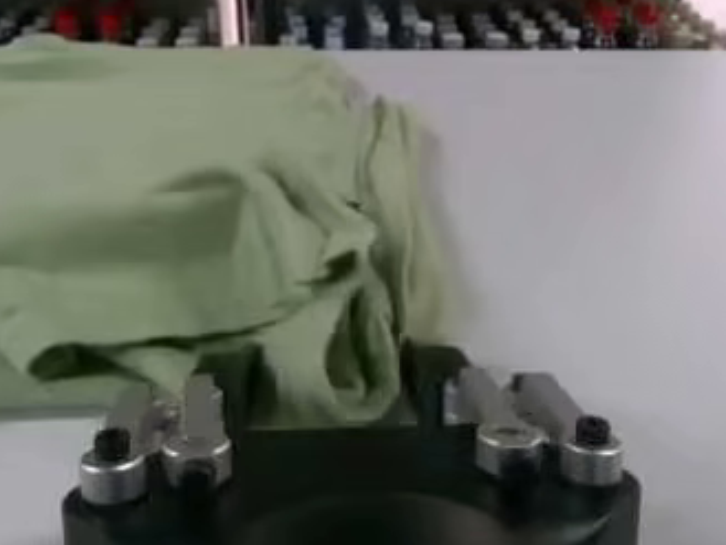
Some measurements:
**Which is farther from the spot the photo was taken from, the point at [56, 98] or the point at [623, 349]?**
That's the point at [56, 98].

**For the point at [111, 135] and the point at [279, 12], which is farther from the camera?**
The farther one is the point at [279, 12].

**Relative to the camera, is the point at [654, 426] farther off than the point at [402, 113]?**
No.

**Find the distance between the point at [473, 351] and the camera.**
It's 10 inches away.

